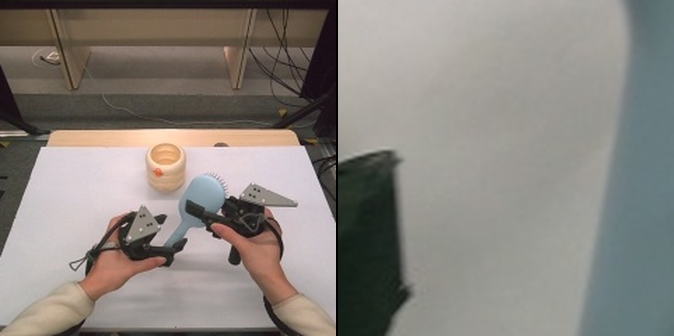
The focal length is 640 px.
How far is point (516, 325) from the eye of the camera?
0.210 m

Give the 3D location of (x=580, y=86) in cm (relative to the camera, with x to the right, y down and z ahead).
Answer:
(3.4, -3.7, 28.7)

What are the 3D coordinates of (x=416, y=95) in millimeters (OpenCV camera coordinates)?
(-40, -33, 292)

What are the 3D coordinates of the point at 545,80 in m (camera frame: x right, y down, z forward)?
(0.019, -0.040, 0.291)

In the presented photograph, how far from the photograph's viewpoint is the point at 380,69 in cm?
30.7

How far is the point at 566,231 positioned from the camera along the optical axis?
0.766 feet

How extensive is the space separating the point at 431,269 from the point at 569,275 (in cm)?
4.8

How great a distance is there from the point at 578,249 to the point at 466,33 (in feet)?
0.460

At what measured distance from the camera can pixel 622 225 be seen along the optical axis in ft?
0.380

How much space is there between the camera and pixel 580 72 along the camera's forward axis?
11.54 inches

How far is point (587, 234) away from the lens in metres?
0.232

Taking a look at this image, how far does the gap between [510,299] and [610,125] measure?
0.091 meters

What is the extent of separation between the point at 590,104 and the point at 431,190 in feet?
0.260

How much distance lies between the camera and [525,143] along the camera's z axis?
0.873ft

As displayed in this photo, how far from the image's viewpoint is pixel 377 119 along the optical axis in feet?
0.927

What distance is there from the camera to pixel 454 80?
0.971ft
